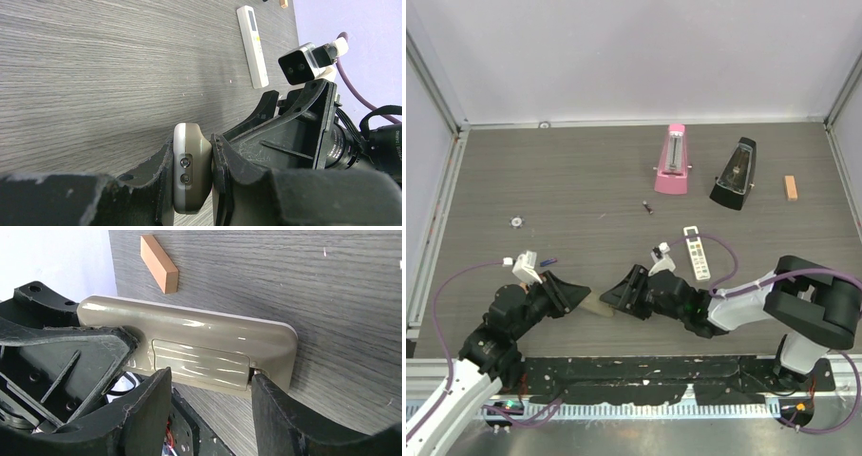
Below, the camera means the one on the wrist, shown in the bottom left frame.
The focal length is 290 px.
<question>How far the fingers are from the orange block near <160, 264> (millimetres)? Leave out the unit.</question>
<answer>171</answer>
